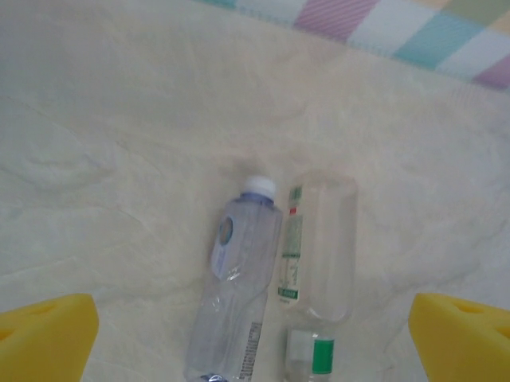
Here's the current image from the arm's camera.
### Report the horizontal and vertical correction that brings the gripper in line with the bottle seen at (221,350).
A) 22 mm left, 137 mm down B) 22 mm left, 137 mm up C) 22 mm right, 137 mm down D) 22 mm right, 137 mm up
A) 22 mm left, 137 mm down

### Tell me the distance from the viewpoint to the bottle seen at (221,350).
A) 120 mm B) 233 mm
B) 233 mm

